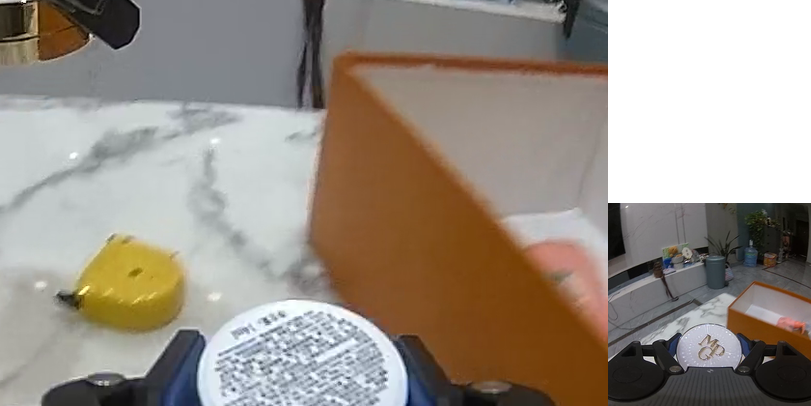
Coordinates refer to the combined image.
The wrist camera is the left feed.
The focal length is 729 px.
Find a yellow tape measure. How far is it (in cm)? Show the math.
Position in the image: (131, 284)
Edge pixels: (82, 269), (182, 305)
Span in pixels = √((182 - 82)² + (305 - 269)²) = 106 px
Physical span ≈ 5.4 cm
Depth = focal length × physical span / span in pixels = 729 × 5.4 / 106 = 37.1 cm
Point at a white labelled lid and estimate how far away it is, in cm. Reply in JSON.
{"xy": [301, 384], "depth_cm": 11.3}
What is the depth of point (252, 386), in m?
0.113
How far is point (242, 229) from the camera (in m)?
0.445
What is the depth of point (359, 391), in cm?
11.2
